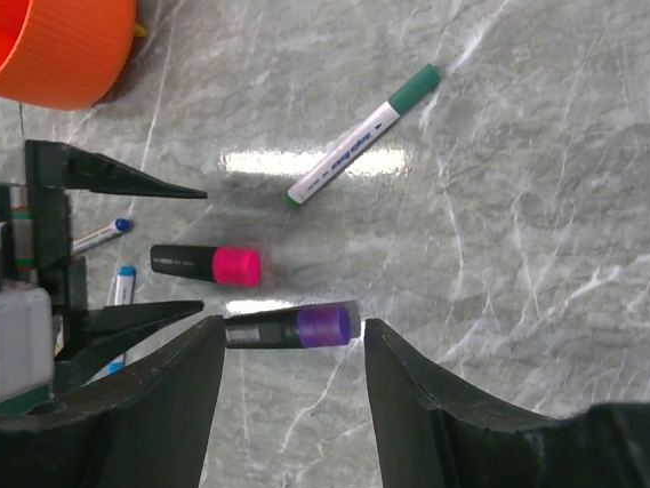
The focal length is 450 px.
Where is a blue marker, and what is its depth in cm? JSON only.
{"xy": [125, 277], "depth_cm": 39.8}
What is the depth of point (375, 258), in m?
0.291
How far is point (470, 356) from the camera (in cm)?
26.9
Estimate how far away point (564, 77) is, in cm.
22.9
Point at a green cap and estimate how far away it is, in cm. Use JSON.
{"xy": [427, 79], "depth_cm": 25.5}
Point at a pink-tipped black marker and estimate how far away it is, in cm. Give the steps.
Position in the image: (219, 265)
Opposite edges: (204, 280), (207, 247)
Size in pixels = √((207 − 204)² + (280 − 247)²) = 33 px
Actual size ≈ 2.5 cm
Distance = focal length × actual size ÷ size in pixels = 450 × 2.5 ÷ 33 = 34.1 cm
